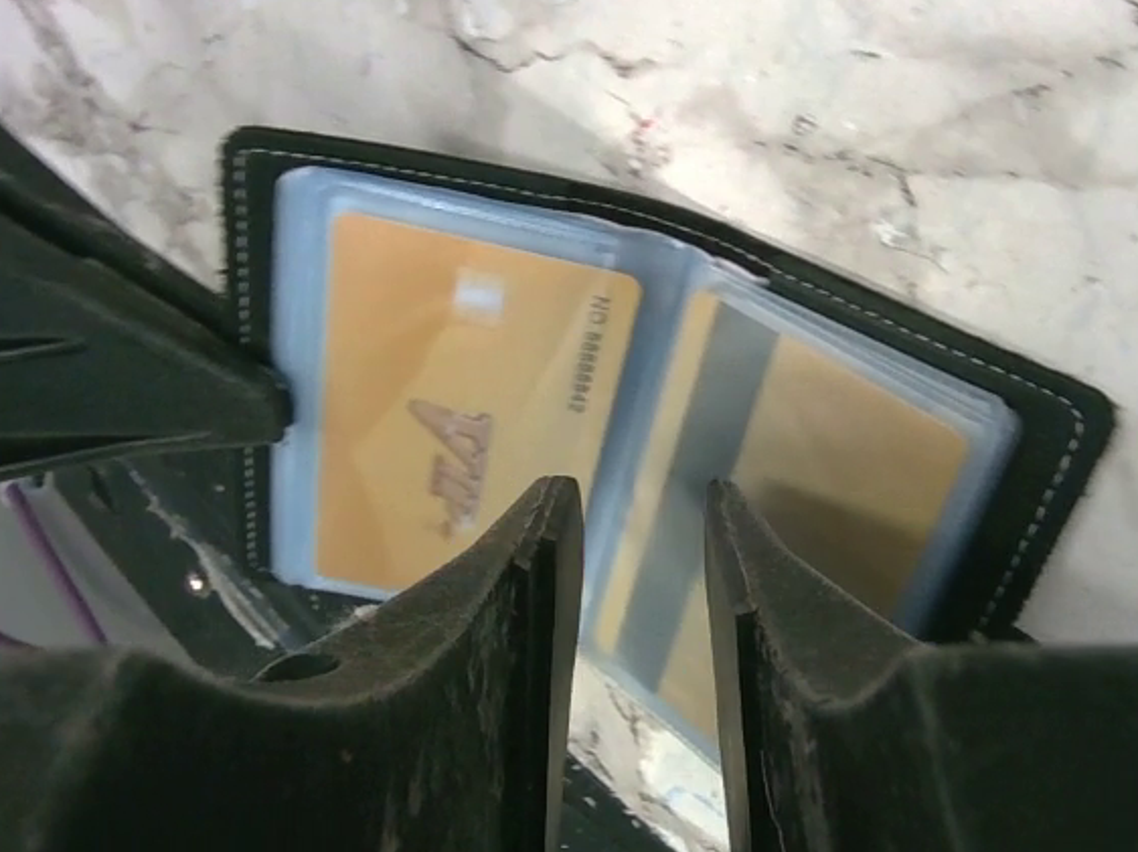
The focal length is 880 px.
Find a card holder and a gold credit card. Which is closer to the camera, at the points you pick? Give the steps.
Card holder: at (908, 442), depth ≈ 13.5 cm
Gold credit card: at (478, 330), depth ≈ 15.8 cm
Compare the depths: 13.5 < 15.8
Closer: card holder
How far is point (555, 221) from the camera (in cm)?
15.3
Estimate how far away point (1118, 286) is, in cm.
12.0
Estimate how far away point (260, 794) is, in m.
0.04
